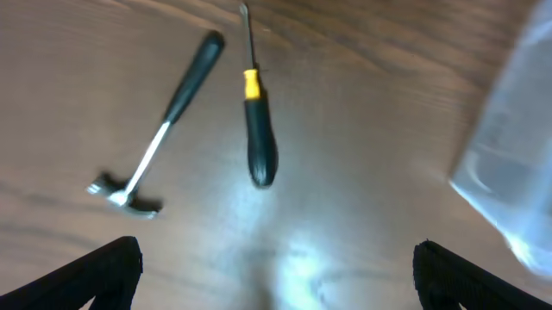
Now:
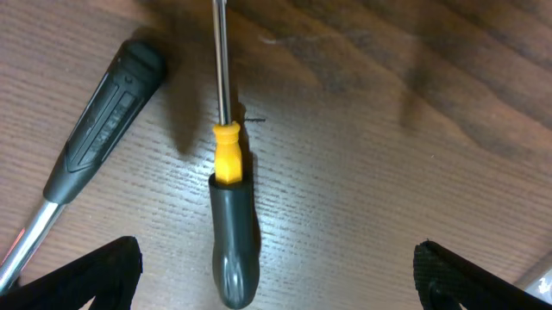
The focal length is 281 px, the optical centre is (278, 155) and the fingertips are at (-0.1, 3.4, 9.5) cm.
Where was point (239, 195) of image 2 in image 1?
[258, 104]
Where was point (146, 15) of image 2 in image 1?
[212, 26]
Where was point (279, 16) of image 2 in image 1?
[270, 18]
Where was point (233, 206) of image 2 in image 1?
[255, 110]
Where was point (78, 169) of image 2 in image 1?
[182, 100]
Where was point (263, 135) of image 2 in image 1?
[270, 78]
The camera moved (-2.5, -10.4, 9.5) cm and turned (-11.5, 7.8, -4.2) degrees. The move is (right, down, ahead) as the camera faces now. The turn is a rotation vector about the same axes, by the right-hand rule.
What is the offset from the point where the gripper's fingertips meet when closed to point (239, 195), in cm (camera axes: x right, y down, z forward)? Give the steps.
Same point in image 1: (258, 104)
Lens distortion: small
Without the rotation = (258, 104) rotated by (11.5, -7.8, 4.2) degrees = (223, 38)
Shift in y = 38 - 195 = -157 px
Pixels from centre = 38 - 155 = -117 px
Depth = (focal length * move down - pixels from centre * move ahead) / shift = (281 * (-10.4) - (-117) * 9.5) / (-157) = (-2922.4 - (-1111.5)) / (-157) = -1810.9 / (-157) = 11.5 cm
Right of the camera = (x - centre x) * depth / focal length = (239 - 278) * 11.5 / 281 = -1.6 cm
Down from the camera = (y - centre y) * depth / focal length = (195 - 155) * 11.5 / 281 = 1.6 cm
From the fingertips = (right, down, depth) - fingertips = (-1.6, 1.6, 11.5) - (-0.1, 3.4, 9.5) = (-1.5, -1.8, 2.0) cm
Is that point where the fingertips would close? no
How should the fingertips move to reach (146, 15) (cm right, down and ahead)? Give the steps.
Same point in image 1: (212, 26)
Lens distortion: small
Without the rotation = (212, 26) rotated by (11.5, -7.8, 4.2) degrees = (172, -66)
Shift in y = -66 - 15 = -81 px
Pixels from centre = -66 - 155 = -221 px
Depth = (focal length * move down - pixels from centre * move ahead) / shift = (281 * (-10.4) - (-221) * 9.5) / (-81) = (-2922.4 - (-2099.5)) / (-81) = -822.9 / (-81) = 10.2 cm
Right of the camera = (x - centre x) * depth / focal length = (146 - 278) * 10.2 / 281 = -4.8 cm
Down from the camera = (y - centre y) * depth / focal length = (15 - 155) * 10.2 / 281 = -5.1 cm
From the fingertips = (right, down, depth) - fingertips = (-4.8, -5.1, 10.2) - (-0.1, 3.4, 9.5) = (-4.7, -8.5, 0.7) cm
Is that point where the fingertips would close? no
